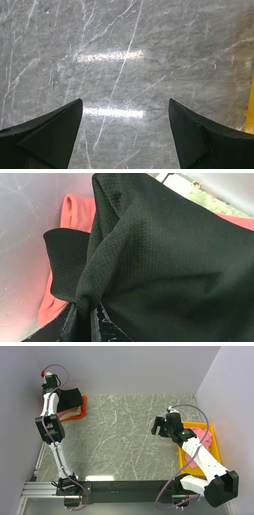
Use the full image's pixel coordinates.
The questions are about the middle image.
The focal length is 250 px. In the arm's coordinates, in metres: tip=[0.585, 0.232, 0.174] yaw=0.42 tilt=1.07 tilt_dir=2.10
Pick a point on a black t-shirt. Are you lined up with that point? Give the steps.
Black t-shirt: pixel (173, 280)
Spot straight below the gripper: (86, 305)
Gap right in the image ≈ 0.056 m
Gap up in the image ≈ 0.022 m
Image right, in the arm's axes = (cos(yaw), sin(yaw)) = (cos(0.42), sin(0.42)) = (0.913, 0.408)
Image up, in the arm's axes = (-sin(yaw), cos(yaw)) = (-0.408, 0.913)
Move = gap right * image right + gap up * image up = 0.056 * (0.913, 0.408) + 0.022 * (-0.408, 0.913) = (0.042, 0.043) m
New position = tip + move = (0.585, 0.232) + (0.042, 0.043) = (0.627, 0.275) m
Distance to move = sqrt(0.042^2 + 0.043^2) = 0.060 m
Lined up (within 0.02 m)? 0.060 >= 0.02, so no
